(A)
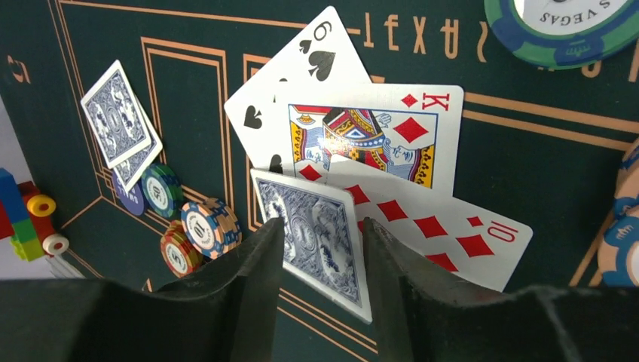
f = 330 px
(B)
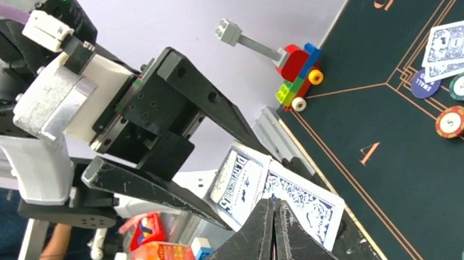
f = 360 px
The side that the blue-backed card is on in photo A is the left.
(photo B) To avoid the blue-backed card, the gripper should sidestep left.
